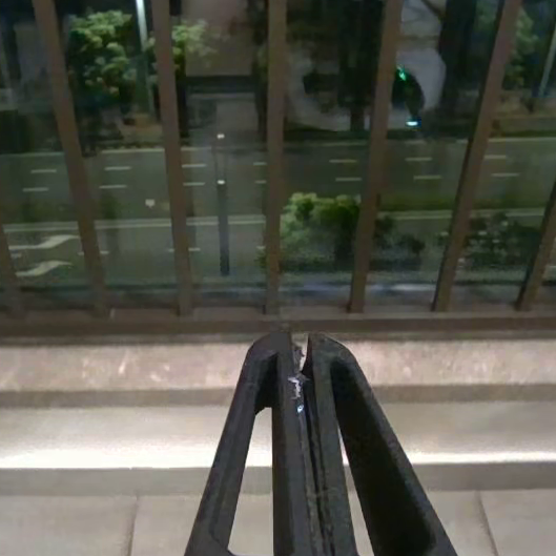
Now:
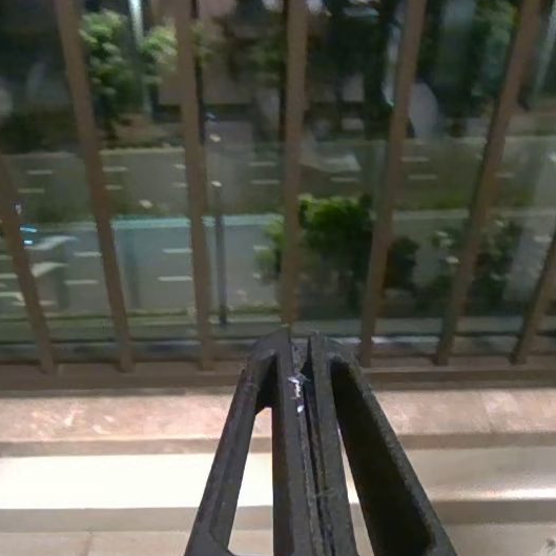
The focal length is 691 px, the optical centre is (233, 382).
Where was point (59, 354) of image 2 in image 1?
[112, 297]
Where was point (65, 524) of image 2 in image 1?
[112, 487]
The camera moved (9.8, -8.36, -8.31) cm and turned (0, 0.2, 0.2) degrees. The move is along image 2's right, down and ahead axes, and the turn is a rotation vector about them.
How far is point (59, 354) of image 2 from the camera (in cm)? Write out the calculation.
In image 1: (112, 297)
Lens distortion: small
With the camera's turn undone = (112, 297) rotated by (0, -0.2, -0.2) degrees = (109, 297)
Parallax in y = 297 - 354 = -57 px
Pixels from centre = 297 - 382 = -85 px
Depth = (focal length * move down - pixels from centre * move ahead) / parallax = (691 * (-8.36) - (-85) * (-8.31)) / (-57) = (-5776.76 - 706.35) / (-57) = -6483.11 / (-57) = 113.7 cm
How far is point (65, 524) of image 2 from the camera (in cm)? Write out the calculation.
In image 1: (112, 487)
Lens distortion: small
With the camera's turn undone = (112, 487) rotated by (0, -0.2, -0.2) degrees = (110, 487)
Parallax in x = 110 - 65 = 45 px
Pixels from centre = 110 - 233 = -123 px
Depth = (focal length * move right - pixels from centre * move ahead) / parallax = (691 * 9.8 - (-123) * (-8.31)) / 45 = (6771.8 - 1022.13) / 45 = 5749.67 / 45 = 127.8 cm
